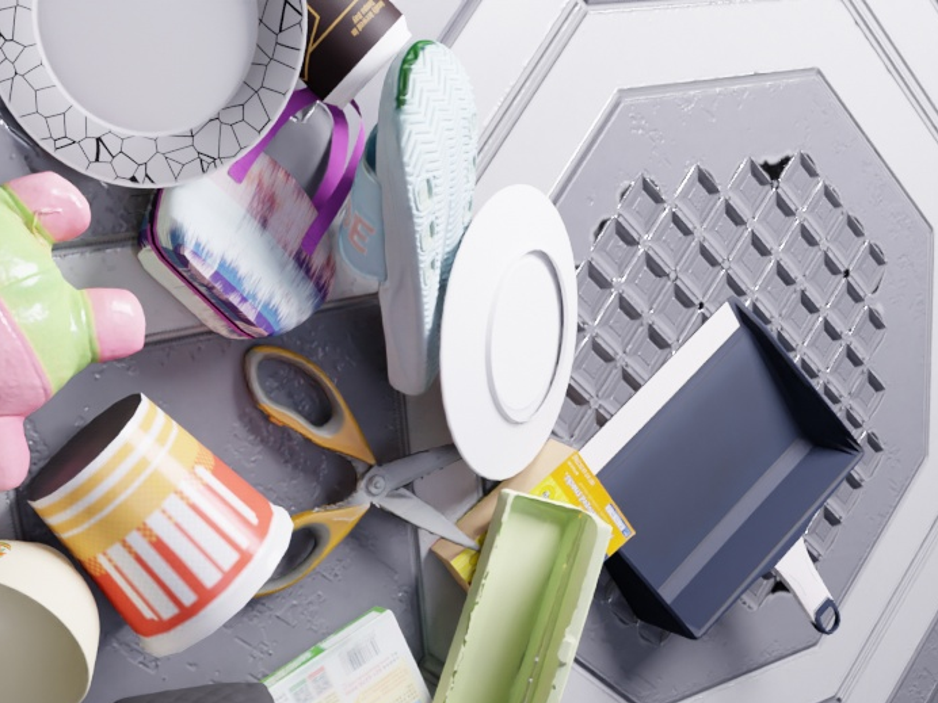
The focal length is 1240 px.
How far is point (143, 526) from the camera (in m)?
0.709
